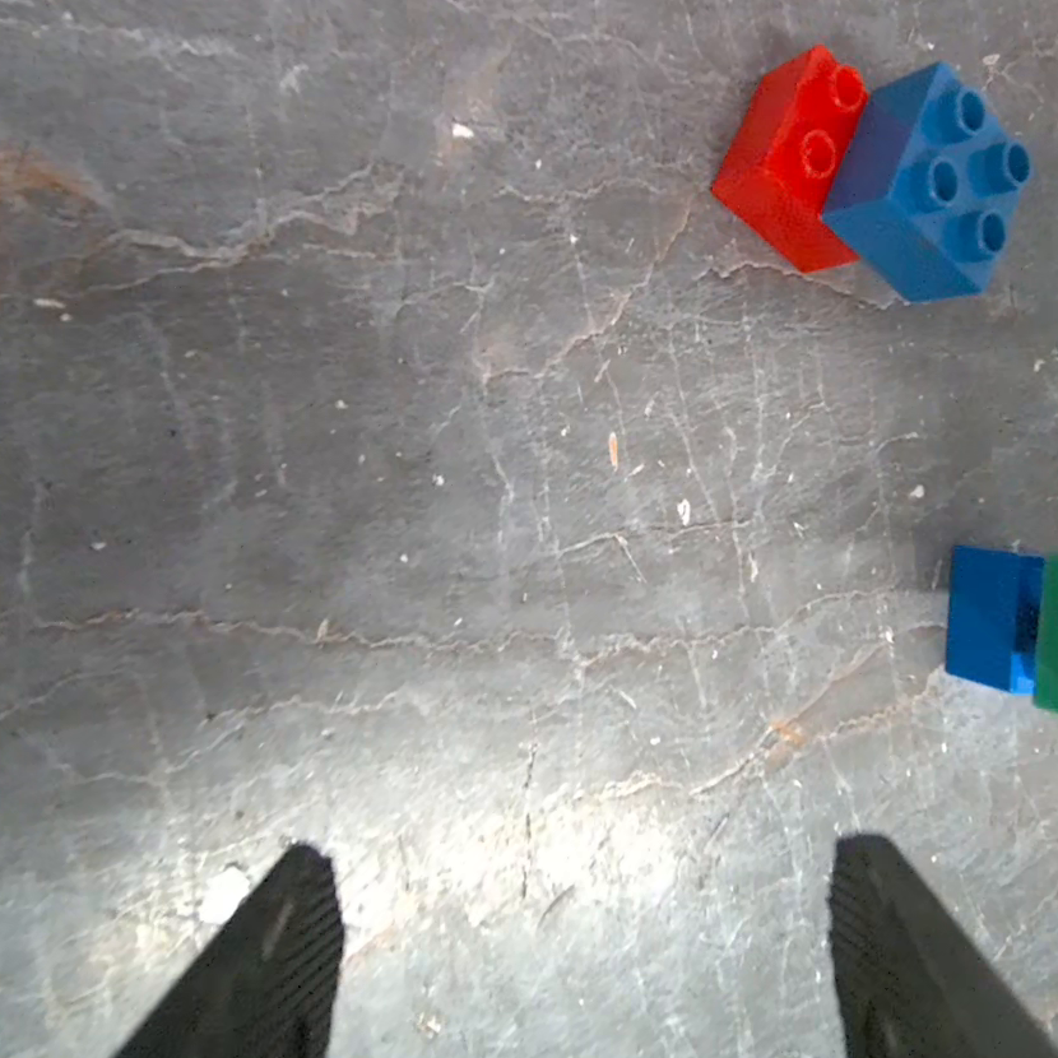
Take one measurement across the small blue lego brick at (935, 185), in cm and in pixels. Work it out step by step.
Physical span ~ 3.4 cm
Edge pixels: (848, 149), (1012, 217)
Span in pixels = sqrt((1012 - 848)**2 + (217 - 149)**2) = 178 px
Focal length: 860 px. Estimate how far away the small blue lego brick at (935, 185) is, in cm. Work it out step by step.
Depth = focal length * physical span / span in pixels = 860 * 3.4 / 178 = 16.4 cm
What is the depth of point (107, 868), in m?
0.13
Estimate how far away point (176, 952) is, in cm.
13.8
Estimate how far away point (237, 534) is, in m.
0.14
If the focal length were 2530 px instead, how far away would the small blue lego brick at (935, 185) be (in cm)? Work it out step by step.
Depth = focal length * physical span / span in pixels = 2530 * 3.4 / 178 = 48.3 cm
